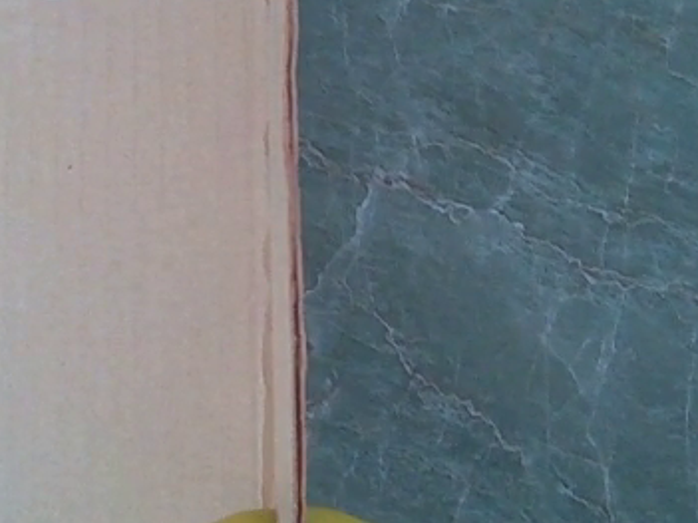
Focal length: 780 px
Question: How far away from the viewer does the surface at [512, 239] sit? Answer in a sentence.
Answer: The surface at [512, 239] is at a depth of 202 mm.

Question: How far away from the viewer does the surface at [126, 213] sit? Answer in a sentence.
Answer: The surface at [126, 213] is at a depth of 136 mm.

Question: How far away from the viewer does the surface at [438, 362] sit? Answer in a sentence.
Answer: The surface at [438, 362] is at a depth of 185 mm.

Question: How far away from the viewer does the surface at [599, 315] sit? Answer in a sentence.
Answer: The surface at [599, 315] is at a depth of 201 mm.

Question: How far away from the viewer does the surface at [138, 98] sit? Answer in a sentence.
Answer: The surface at [138, 98] is at a depth of 139 mm.

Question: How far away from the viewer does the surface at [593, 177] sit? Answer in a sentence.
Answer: The surface at [593, 177] is at a depth of 215 mm.

